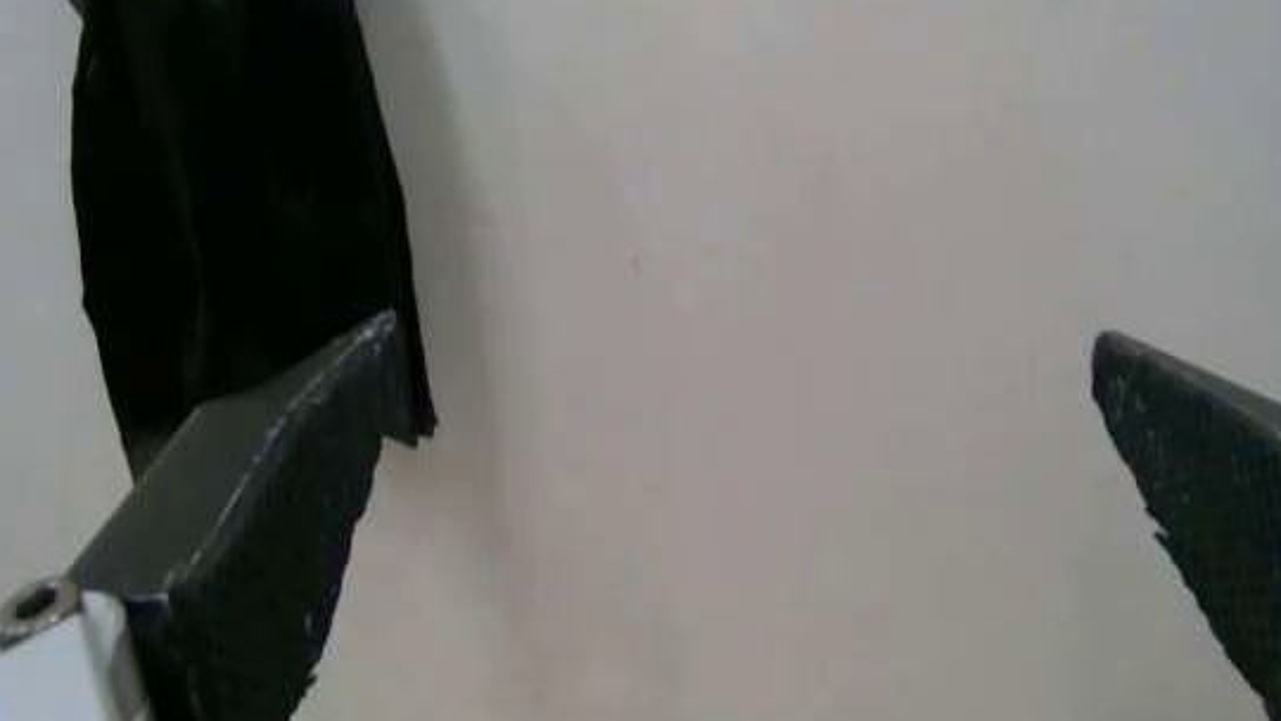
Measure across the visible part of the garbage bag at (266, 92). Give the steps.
Actual size ≈ 17.0 cm
Edge pixels: (74, 121), (372, 77)
Size in pixels = √((372 - 74)² + (121 - 77)²) = 301 px
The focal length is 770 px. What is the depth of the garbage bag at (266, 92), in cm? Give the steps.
Distance = focal length · actual size / size in pixels = 770 · 17.0 / 301 = 43.5 cm
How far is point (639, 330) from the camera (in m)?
0.530
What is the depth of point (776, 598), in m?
0.566
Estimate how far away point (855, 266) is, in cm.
50.4
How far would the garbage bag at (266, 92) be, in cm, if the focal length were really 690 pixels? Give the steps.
Distance = focal length · actual size / size in pixels = 690 · 17.0 / 301 = 39.0 cm
